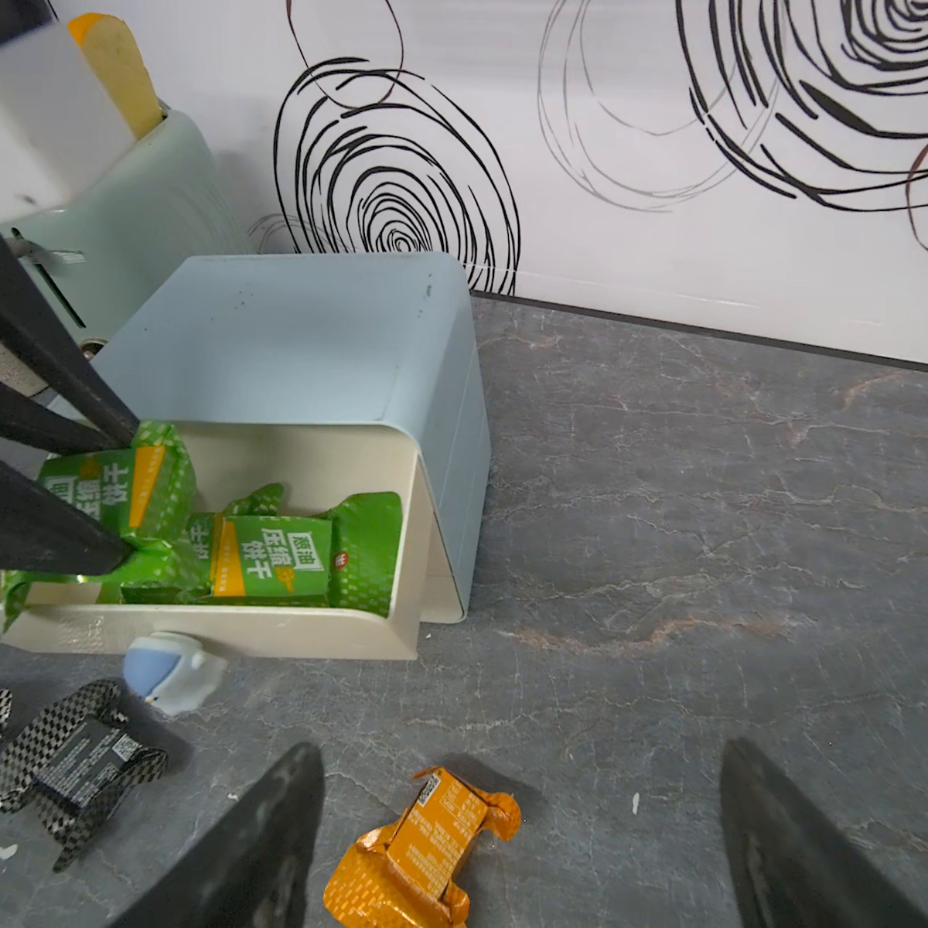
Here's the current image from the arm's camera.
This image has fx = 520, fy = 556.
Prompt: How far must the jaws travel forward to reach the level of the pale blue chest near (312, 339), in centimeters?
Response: Approx. 17.9 centimetres.

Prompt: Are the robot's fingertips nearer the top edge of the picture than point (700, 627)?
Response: No.

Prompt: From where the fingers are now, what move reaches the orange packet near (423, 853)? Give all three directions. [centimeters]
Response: 4.7 centimetres to the left; 16.9 centimetres down; 7.6 centimetres forward.

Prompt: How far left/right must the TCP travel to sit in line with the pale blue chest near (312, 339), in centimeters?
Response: 10.1 centimetres to the left.

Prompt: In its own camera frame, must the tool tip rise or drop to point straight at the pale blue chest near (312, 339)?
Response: Up.

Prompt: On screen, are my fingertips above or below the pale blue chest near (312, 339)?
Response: Below.

